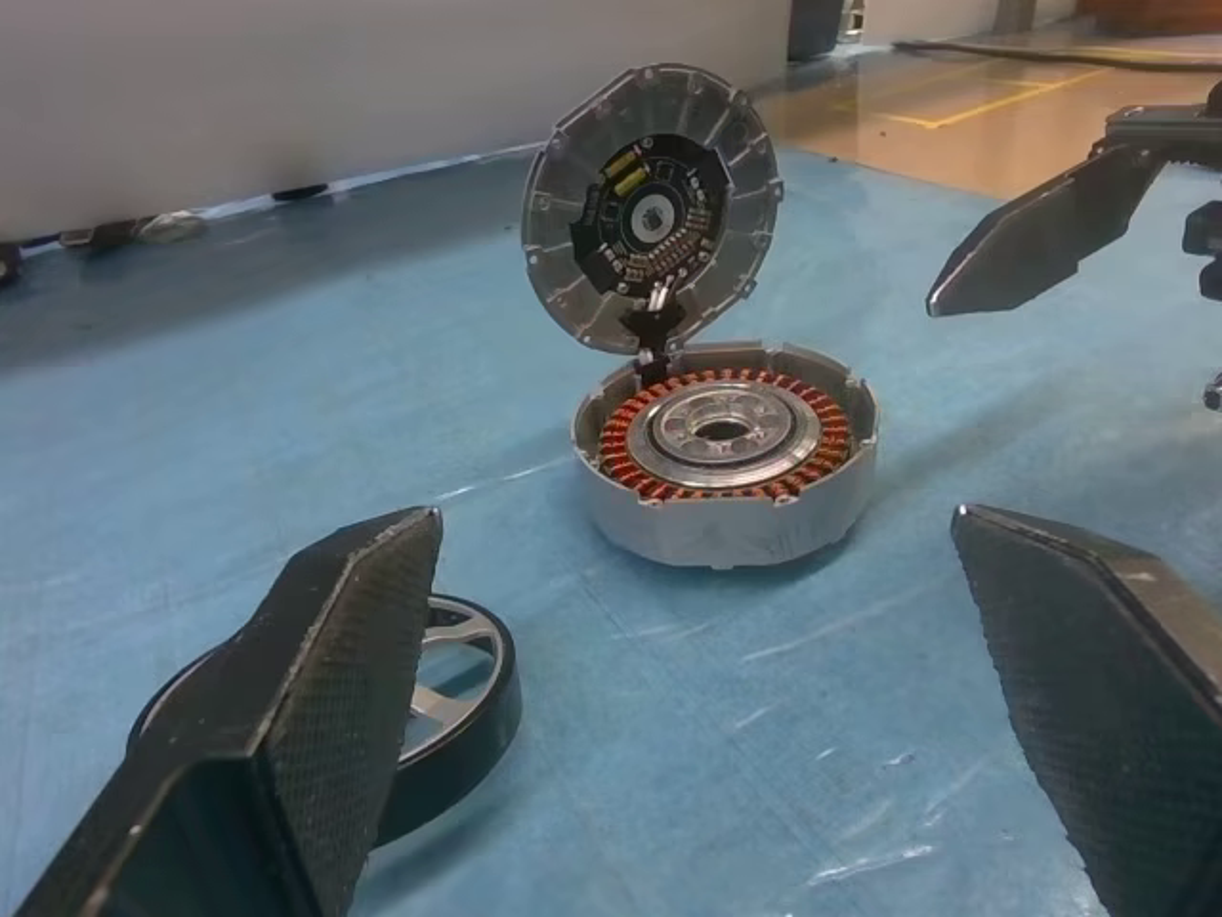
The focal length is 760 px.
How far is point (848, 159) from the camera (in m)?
0.54
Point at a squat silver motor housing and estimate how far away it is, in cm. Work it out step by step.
Location: (655, 190)
Edges: (632, 72), (760, 564)
Size in the image = sqrt((760 - 632)^2 + (564 - 72)^2) = 508 px
Real size ≈ 14.8 cm
Distance from the camera = focal length * real size / size in the image = 760 * 14.8 / 508 = 22.1 cm
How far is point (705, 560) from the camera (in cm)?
21.2
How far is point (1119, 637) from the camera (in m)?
0.07
